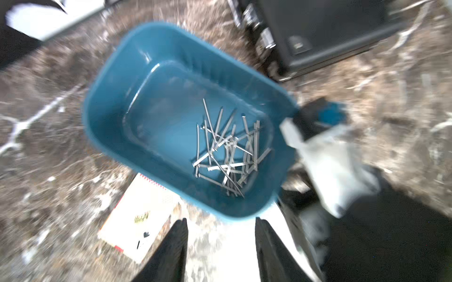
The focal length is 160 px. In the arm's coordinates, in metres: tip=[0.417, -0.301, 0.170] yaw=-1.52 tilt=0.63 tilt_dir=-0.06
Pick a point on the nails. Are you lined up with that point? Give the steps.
Nails: pixel (227, 151)
Where the gripper would land if lowered straight down: (214, 189)
Gap right in the image: about 0.020 m
Gap up in the image: about 0.052 m
Image right, in the arm's axes = (cos(yaw), sin(yaw)) = (cos(-1.52), sin(-1.52)) = (0.051, -0.999)
Image up, in the arm's axes = (-sin(yaw), cos(yaw)) = (0.999, 0.051)
Move = gap right * image right + gap up * image up = 0.020 * (0.051, -0.999) + 0.052 * (0.999, 0.051) = (0.053, -0.017) m
Goal = tip + move = (0.417, -0.301) + (0.053, -0.017) = (0.470, -0.318) m
Length of the move = sqrt(0.053^2 + (-0.017)^2) = 0.056 m
Lined up (within 0.02 m)? 0.056 >= 0.02, so no
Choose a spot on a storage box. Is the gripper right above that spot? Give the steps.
Storage box: pixel (117, 127)
Where the gripper would land if lowered straight down: (214, 189)
Gap right in the image: about -0.138 m
Gap up in the image: about 0.083 m
Image right, in the arm's axes = (cos(yaw), sin(yaw)) = (cos(-1.52), sin(-1.52)) = (0.051, -0.999)
Image up, in the arm's axes = (-sin(yaw), cos(yaw)) = (0.999, 0.051)
Move = gap right * image right + gap up * image up = -0.138 * (0.051, -0.999) + 0.083 * (0.999, 0.051) = (0.076, 0.142) m
Goal = tip + move = (0.417, -0.301) + (0.076, 0.142) = (0.493, -0.159) m
Length of the move = sqrt(0.076^2 + 0.142^2) = 0.161 m
Lined up (within 0.02 m)? 0.161 >= 0.02, so no
